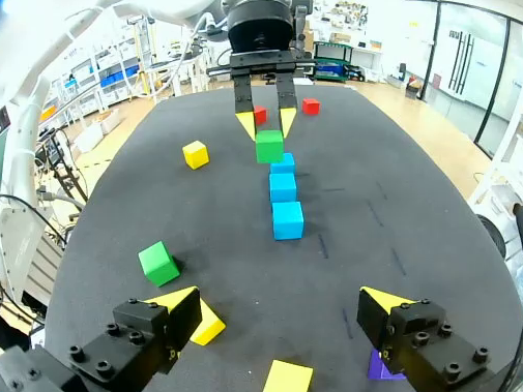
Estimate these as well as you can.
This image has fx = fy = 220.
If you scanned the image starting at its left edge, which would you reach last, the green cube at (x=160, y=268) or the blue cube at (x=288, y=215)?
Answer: the blue cube
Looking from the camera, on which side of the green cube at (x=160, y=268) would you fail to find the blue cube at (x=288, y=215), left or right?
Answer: left
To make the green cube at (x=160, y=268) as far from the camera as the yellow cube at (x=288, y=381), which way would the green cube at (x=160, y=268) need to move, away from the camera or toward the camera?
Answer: toward the camera
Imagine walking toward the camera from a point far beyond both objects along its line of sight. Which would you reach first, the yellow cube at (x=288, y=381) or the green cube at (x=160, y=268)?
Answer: the green cube
